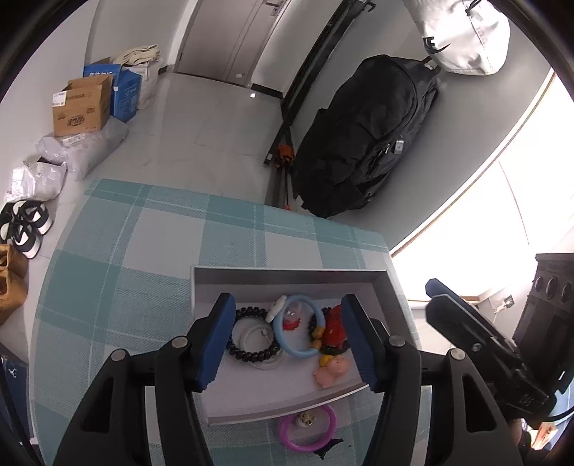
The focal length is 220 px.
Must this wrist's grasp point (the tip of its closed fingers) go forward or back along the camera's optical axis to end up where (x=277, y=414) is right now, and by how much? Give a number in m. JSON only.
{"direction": "back", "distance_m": 0.035}

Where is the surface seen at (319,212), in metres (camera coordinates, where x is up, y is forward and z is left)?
(0.083, 0.552, -0.082)

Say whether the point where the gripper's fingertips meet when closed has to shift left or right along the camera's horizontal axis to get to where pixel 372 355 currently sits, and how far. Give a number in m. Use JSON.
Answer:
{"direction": "right", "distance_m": 0.032}

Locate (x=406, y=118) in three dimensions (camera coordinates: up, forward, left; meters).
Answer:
(0.242, 0.326, -0.230)

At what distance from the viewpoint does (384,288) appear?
206mm

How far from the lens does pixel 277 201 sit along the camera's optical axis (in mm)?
974

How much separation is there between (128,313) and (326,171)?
46.3cm

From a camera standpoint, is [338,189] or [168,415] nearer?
[168,415]

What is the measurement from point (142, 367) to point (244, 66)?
2.498 meters

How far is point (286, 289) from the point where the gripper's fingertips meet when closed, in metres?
0.055

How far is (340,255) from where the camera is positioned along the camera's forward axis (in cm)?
28.9

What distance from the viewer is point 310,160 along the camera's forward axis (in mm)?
523

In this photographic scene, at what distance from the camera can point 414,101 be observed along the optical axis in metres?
0.301

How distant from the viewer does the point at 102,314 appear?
0.127 metres

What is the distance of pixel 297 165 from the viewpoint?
0.594 metres

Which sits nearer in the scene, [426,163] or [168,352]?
[168,352]

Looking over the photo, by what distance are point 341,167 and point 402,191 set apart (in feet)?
0.492

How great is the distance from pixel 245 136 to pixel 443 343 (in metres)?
1.728

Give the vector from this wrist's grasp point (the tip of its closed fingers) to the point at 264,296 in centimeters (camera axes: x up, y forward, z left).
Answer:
(-1.0, 5.7, 1.9)

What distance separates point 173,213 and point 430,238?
1.606 ft

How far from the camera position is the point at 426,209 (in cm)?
37.4

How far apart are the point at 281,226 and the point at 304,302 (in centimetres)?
10.8

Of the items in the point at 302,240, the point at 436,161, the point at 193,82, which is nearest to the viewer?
the point at 302,240

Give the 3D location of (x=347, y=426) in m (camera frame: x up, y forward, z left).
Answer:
(-0.175, 0.152, -0.058)

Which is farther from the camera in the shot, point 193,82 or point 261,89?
point 261,89

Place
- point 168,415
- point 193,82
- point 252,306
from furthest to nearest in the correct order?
point 193,82 → point 252,306 → point 168,415

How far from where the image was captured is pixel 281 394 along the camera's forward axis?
155 mm
